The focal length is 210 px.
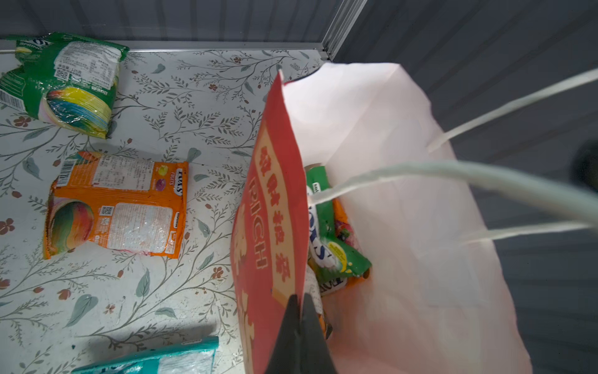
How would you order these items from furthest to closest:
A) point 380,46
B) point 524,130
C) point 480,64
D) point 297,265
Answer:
point 380,46 > point 480,64 > point 524,130 > point 297,265

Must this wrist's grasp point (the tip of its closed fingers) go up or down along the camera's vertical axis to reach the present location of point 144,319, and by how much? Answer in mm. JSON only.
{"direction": "down", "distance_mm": 107}

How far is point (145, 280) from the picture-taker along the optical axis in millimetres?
278

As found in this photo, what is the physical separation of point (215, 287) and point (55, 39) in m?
0.384

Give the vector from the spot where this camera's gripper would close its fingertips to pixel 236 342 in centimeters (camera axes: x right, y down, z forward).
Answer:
(-8.8, 15.5, 19.9)

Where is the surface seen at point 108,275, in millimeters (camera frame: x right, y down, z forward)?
(-242, 105, 265)

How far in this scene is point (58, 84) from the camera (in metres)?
0.269

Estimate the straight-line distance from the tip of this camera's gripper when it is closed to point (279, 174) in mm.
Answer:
56

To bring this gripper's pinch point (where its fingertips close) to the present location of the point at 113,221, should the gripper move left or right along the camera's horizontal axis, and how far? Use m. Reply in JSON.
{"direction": "left", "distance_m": 0.226}

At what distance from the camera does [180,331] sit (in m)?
0.275

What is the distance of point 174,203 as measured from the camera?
11.76 inches

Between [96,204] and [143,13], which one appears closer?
[96,204]

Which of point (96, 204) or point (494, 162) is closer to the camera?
point (96, 204)

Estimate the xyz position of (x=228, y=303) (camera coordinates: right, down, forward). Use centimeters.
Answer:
(-10.2, 16.0, 30.5)

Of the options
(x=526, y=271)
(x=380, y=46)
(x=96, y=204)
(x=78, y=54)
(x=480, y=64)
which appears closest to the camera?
(x=96, y=204)

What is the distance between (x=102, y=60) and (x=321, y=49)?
1.637 feet

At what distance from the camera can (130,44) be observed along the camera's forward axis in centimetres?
36.8

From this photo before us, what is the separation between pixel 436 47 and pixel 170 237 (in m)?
0.568

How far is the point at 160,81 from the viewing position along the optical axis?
36.8 cm

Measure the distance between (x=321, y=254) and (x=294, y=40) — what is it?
553 millimetres

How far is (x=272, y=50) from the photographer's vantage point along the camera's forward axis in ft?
1.624

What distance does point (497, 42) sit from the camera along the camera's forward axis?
0.343 metres

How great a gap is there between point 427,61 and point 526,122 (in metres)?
0.201

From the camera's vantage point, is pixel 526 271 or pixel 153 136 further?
pixel 526 271

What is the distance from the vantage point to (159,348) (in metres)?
0.246

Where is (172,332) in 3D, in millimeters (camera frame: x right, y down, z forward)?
(-164, 177, 271)

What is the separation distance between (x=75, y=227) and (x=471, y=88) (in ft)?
2.071
